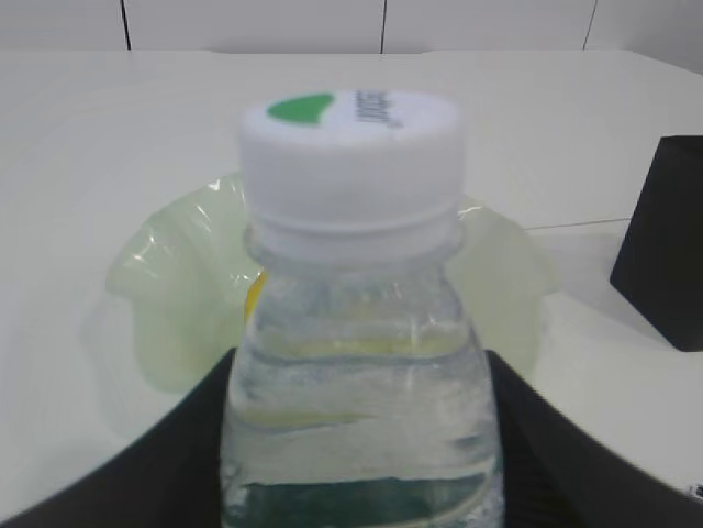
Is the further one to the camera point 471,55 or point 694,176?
point 471,55

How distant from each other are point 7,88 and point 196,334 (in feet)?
1.84

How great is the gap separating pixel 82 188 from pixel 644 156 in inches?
21.20

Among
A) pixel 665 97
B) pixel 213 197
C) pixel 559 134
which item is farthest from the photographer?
pixel 665 97

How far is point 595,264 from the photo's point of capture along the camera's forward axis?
0.38 metres

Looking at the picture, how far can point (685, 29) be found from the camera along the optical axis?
102.2cm

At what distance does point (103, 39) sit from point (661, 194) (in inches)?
31.38

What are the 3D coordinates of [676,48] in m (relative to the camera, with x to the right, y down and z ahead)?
(0.620, -0.376, 1.043)

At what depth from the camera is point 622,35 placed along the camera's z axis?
39.44 inches

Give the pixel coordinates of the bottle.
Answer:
(357,330)

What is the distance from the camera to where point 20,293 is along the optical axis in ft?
1.07

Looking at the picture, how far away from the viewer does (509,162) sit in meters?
0.54

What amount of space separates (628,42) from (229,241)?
97.5cm

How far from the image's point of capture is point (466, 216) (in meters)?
0.34

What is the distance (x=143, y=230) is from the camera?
0.28 m

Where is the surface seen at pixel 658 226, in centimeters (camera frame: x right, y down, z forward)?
(17.8, -1.1, 31.7)

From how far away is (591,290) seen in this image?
356 millimetres

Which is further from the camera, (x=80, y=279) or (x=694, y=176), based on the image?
(x=80, y=279)
